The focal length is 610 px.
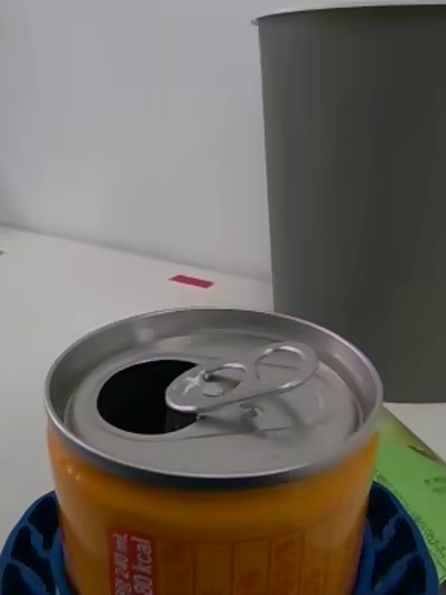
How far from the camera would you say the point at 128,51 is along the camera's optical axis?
610 mm

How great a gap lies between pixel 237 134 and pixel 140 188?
0.455ft

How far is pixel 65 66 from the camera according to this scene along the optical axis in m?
0.66

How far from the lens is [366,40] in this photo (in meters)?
0.30

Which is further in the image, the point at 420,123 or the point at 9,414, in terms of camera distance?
the point at 9,414

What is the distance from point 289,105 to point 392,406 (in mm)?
195

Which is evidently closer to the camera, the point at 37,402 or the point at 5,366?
the point at 37,402

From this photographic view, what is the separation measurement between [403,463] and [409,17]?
0.21m

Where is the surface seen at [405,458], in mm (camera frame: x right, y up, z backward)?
(65, -58, -218)

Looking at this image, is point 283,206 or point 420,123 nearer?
point 420,123

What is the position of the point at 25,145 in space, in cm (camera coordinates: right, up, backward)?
(-24.3, 18.7, -73.3)

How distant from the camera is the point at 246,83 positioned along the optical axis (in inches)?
21.75

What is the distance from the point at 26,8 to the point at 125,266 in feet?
1.04

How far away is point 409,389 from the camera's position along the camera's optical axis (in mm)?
381

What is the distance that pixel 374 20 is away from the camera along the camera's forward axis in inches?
11.74

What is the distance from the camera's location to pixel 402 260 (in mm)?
348

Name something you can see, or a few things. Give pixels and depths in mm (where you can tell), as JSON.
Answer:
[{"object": "gray bin", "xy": [408, 192], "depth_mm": 331}, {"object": "orange can", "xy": [213, 508]}]

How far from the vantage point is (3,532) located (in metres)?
0.27
